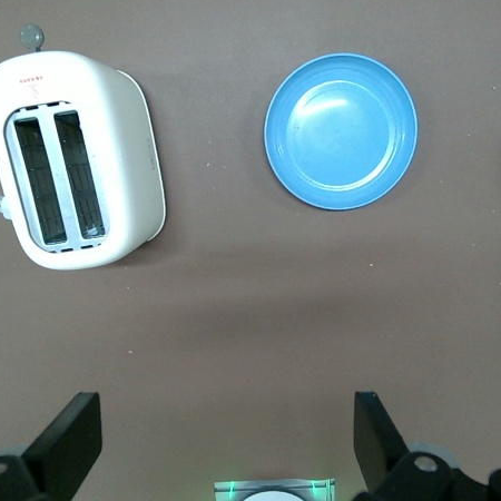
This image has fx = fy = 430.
I want to know the distance between the gripper fingertips and the toaster at x=68, y=121. No need to be exact.
That's about 38 centimeters.

